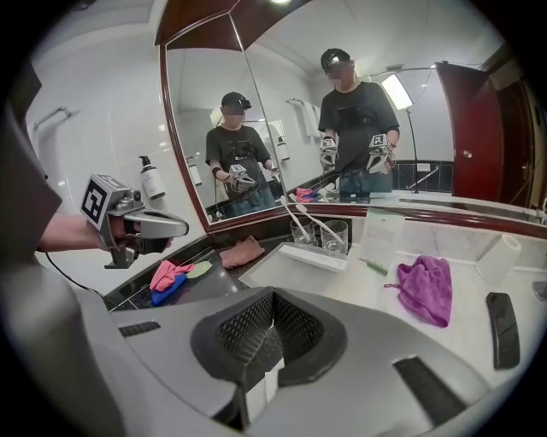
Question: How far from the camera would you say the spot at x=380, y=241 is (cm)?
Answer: 24.9

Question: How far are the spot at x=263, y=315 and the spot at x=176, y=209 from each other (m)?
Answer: 0.551

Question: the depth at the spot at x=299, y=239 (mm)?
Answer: 438

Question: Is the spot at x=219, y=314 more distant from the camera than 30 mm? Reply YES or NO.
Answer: YES.

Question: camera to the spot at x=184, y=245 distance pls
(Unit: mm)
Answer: 489

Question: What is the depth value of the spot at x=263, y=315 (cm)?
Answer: 8.5

